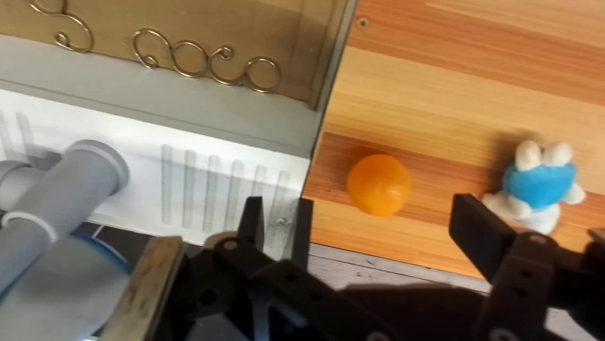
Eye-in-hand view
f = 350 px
Input: Find the depth of point <447, 320>. I need it in meters. Format: JSON
Output: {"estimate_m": 0.084}
Input: Find the depth of point <463, 216>. I need it in meters. Format: JSON
Output: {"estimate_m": 0.149}
Input: Find the depth of point <334, 121>. I need it in meters. Format: JSON
Output: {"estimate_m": 0.200}
Input: Find the depth of point <491, 24>. I need it in meters. Format: JSON
Output: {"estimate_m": 0.169}
Input: Find the depth of point <378, 101>. I need it in meters. Format: JSON
Output: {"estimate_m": 0.192}
